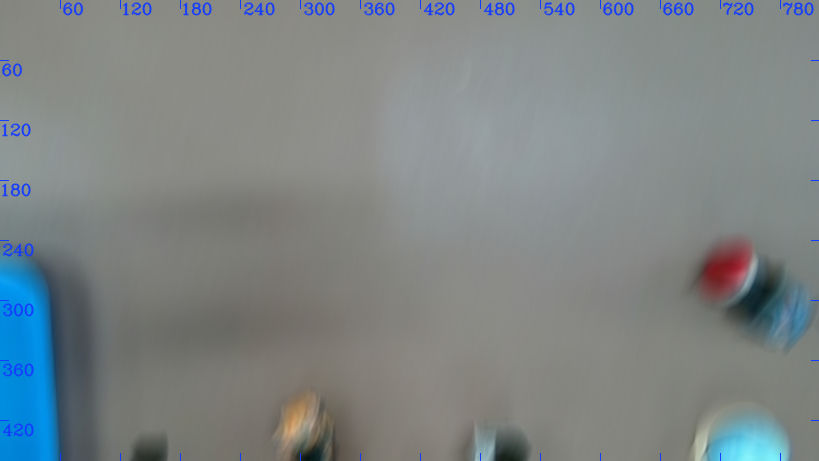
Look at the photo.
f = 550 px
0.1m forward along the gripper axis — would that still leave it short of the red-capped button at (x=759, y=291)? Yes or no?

yes

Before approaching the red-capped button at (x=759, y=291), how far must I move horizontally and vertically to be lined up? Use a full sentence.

In the plane normal to the approach direction, the tool must move to align with the red-capped button at (x=759, y=291) by 0.316m right and 0.000m up.

